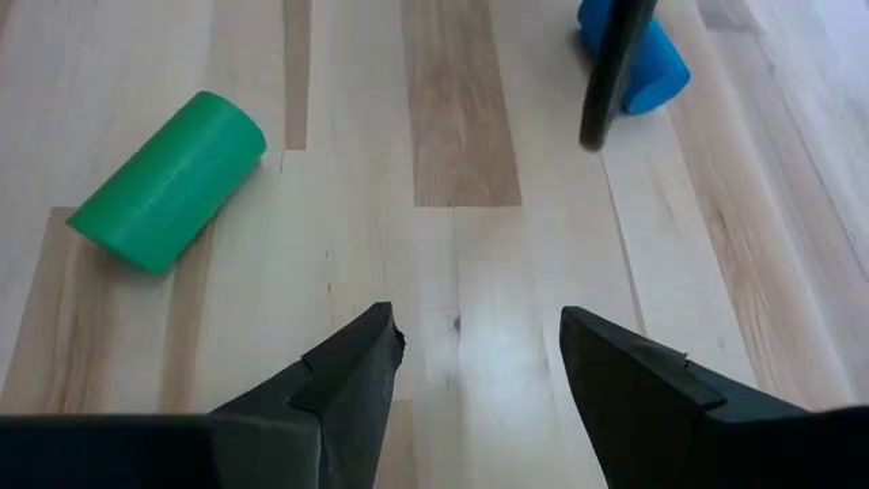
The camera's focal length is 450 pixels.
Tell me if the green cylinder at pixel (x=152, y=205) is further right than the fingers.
No
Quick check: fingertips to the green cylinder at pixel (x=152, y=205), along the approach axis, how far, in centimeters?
3.7 cm along the approach axis.
